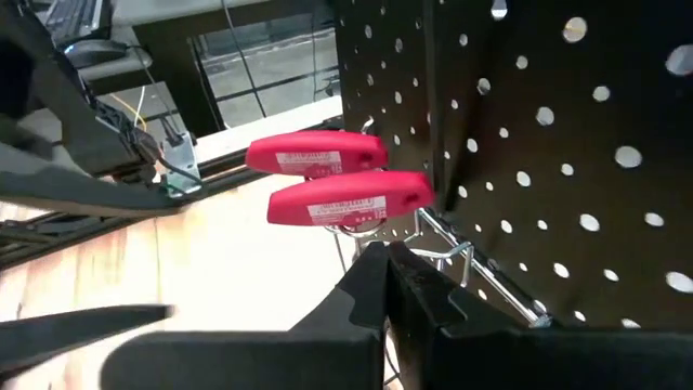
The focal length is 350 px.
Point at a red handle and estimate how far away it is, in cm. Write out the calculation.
Position in the image: (318, 153)
Edge pixels: (247, 154), (387, 154)
Size in the image = 387 - 247 = 140 px
Physical size ≈ 7.5 cm
Depth = focal length × physical size / size in the image = 350 × 7.5 / 140 = 18.8 cm
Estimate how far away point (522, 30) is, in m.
0.101
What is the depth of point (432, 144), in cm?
15.5
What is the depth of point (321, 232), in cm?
49.8
